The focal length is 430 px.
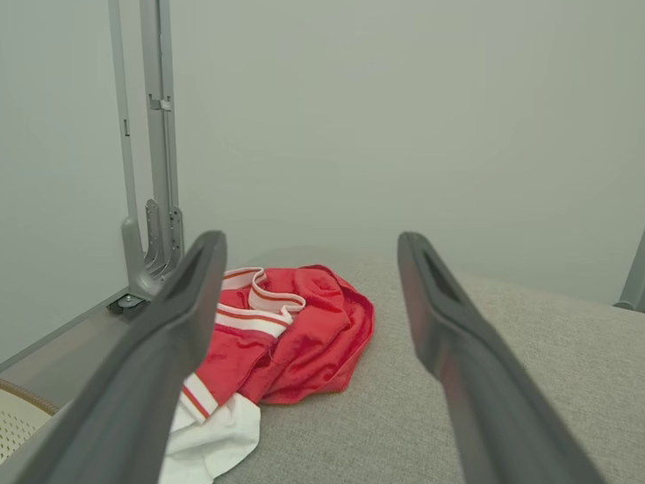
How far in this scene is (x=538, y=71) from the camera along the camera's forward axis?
0.70 metres

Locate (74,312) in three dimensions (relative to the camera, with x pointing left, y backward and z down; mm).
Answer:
(499, -842, 142)

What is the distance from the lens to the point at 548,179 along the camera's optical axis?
75.4 cm

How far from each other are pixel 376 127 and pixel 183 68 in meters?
0.45

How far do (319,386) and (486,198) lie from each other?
23.13 inches

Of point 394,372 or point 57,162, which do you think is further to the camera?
point 57,162

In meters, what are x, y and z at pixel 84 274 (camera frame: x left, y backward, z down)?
(0.483, -0.850, 0.066)

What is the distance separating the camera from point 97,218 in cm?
84.8

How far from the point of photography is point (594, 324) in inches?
18.29

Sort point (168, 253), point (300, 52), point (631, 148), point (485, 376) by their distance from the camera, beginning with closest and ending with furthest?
point (485, 376)
point (631, 148)
point (300, 52)
point (168, 253)

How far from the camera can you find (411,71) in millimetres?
763

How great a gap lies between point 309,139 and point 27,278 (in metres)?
0.58

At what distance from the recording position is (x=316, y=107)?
2.772ft

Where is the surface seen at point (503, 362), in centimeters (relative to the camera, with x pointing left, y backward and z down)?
(-3.0, -7.4, 2.0)

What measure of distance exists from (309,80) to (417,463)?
71.3 centimetres

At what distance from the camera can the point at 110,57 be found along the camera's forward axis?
0.78 m

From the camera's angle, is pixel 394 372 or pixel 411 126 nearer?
pixel 394 372

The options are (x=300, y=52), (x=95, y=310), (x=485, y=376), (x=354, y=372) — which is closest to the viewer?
(x=485, y=376)

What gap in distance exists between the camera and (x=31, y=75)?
646mm

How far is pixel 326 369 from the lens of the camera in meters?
0.35

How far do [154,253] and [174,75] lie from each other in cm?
44.9

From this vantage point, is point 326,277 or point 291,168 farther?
point 291,168

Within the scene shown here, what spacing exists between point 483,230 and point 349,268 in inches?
15.38
